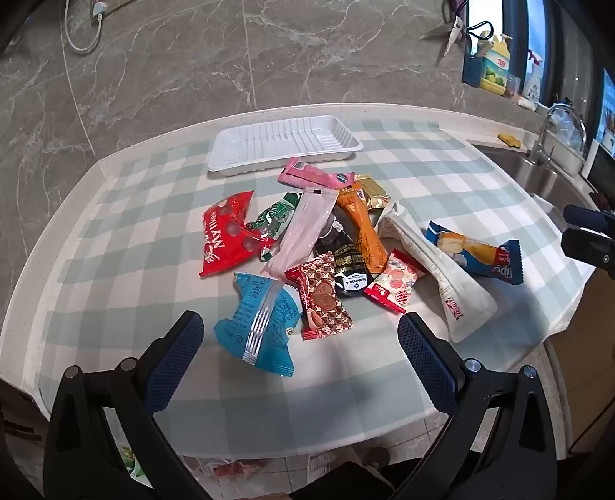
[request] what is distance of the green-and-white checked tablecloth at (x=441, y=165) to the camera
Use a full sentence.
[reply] The camera's distance to the green-and-white checked tablecloth at (x=441, y=165) comes out to 40.6 cm.
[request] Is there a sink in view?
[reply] Yes, on the right.
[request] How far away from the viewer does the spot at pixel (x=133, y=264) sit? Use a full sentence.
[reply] The camera is separated from the spot at pixel (x=133, y=264) by 27.3 cm.
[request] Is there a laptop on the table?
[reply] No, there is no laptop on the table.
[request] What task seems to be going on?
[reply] Sorting snack packets into a tray.
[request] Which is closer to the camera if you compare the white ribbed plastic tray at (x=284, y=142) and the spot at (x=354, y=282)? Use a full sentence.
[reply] Of the white ribbed plastic tray at (x=284, y=142) and the spot at (x=354, y=282), the one in front from the camera's view is the spot at (x=354, y=282).
